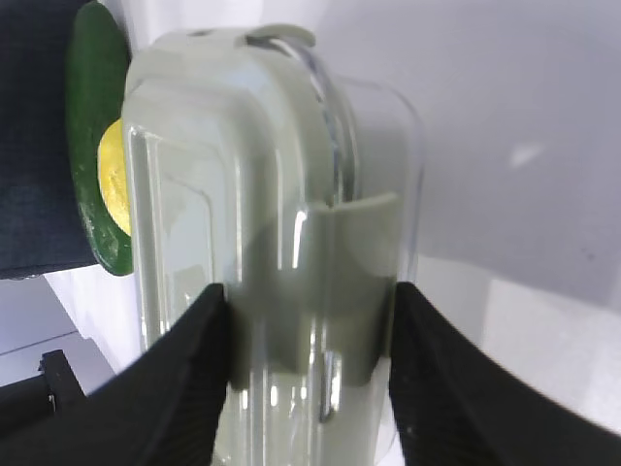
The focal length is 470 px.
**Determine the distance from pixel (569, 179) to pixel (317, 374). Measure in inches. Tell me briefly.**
The direct distance between pixel (569, 179) and pixel (317, 374) works out to 3 inches.

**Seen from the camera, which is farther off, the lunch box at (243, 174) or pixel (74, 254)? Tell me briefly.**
As for the lunch box at (243, 174) and pixel (74, 254), the farther away is pixel (74, 254).

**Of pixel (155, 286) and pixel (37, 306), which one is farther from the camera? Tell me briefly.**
Checking pixel (37, 306) against pixel (155, 286), the farther from the camera turns out to be pixel (37, 306).

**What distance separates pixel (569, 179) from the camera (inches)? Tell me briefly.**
Relative to the camera, pixel (569, 179) sits at a depth of 4 inches.

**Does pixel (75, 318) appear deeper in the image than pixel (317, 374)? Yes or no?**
yes

